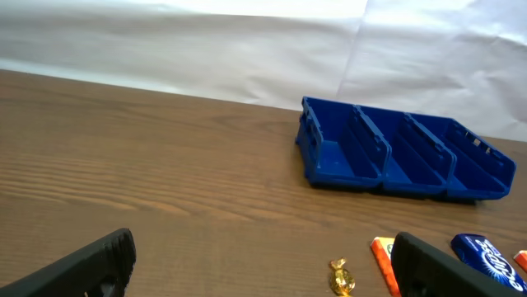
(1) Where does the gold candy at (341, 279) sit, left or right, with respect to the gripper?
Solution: right
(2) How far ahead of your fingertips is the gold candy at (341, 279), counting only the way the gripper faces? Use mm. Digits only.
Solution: 112
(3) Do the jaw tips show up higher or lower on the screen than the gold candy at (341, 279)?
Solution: higher
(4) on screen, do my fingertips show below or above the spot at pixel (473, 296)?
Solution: above
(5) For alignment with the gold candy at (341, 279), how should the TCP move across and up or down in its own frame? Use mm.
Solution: right 76 / down 158
